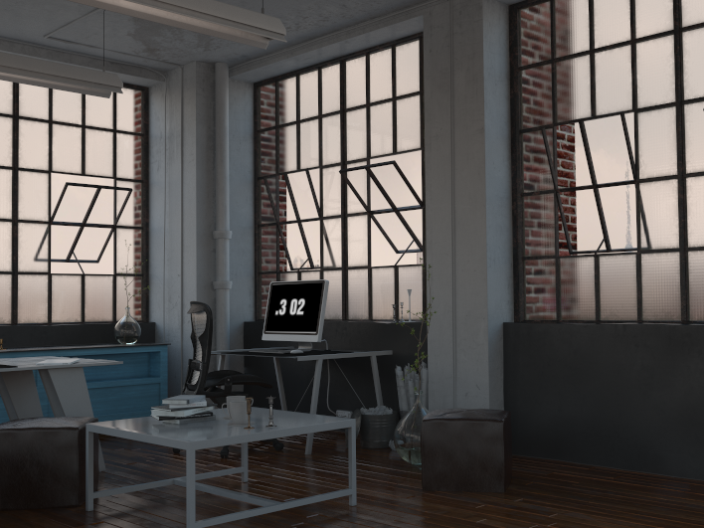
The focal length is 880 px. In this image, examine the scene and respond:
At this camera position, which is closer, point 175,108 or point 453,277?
point 453,277

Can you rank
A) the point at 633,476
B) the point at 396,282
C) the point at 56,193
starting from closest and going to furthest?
the point at 633,476
the point at 396,282
the point at 56,193

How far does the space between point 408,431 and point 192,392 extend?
167 centimetres

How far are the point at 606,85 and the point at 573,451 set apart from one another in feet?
7.89

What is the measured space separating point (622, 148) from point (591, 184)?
349 mm

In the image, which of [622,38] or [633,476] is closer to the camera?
[633,476]

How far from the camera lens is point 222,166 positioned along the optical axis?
808 cm

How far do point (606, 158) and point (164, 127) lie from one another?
14.7 ft

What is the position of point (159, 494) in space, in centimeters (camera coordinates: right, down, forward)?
(-106, 128, 497)

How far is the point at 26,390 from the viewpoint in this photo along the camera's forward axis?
623 cm

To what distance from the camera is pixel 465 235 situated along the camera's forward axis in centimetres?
613

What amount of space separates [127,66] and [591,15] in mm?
4378

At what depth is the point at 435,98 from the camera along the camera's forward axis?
20.9 ft

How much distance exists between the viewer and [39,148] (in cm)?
796

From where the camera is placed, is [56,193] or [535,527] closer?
[535,527]

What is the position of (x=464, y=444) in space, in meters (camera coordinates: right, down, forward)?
(0.62, 1.00, 4.83)

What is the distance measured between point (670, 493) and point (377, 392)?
2.55 metres

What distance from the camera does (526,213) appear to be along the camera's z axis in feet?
20.1

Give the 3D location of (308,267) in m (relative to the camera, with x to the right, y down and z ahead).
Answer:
(-0.39, 0.04, 8.12)

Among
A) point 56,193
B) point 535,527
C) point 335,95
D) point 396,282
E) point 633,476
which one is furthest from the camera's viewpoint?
point 56,193

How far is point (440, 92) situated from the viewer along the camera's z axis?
6.34 meters

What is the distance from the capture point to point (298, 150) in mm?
8015

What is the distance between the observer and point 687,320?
521 centimetres
